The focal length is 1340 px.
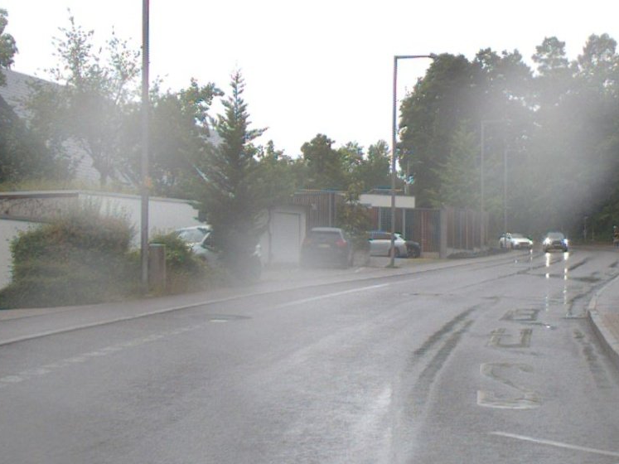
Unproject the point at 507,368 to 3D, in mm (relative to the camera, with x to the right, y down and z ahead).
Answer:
(2225, 1460, 14912)

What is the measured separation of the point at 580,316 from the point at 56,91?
2962cm

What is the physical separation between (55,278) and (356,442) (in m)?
17.4

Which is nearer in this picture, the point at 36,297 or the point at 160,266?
the point at 36,297

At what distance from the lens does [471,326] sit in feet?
68.1

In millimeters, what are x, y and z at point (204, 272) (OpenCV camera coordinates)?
(-2520, 920, 32621)

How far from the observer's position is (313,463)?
8.79m

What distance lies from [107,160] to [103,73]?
2.79m

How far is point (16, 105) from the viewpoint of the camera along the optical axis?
43.1 m

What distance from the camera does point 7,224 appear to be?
33541 mm

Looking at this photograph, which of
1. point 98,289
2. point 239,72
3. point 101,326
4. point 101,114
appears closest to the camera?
point 101,326

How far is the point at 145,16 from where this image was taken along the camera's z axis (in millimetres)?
27993

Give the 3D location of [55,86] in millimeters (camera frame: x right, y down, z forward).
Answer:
(-9257, -5079, 49759)

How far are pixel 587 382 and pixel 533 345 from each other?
428cm

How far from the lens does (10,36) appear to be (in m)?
40.2

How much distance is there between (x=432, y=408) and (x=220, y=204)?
23168 millimetres

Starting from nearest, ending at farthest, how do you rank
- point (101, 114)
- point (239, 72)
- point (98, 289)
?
point (98, 289), point (239, 72), point (101, 114)

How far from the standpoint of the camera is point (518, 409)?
37.6 feet

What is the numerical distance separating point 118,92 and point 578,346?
32307mm

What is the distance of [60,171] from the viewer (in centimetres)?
4306

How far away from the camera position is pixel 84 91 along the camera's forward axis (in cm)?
4619

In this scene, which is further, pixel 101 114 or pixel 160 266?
pixel 101 114

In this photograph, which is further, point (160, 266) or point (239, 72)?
point (239, 72)
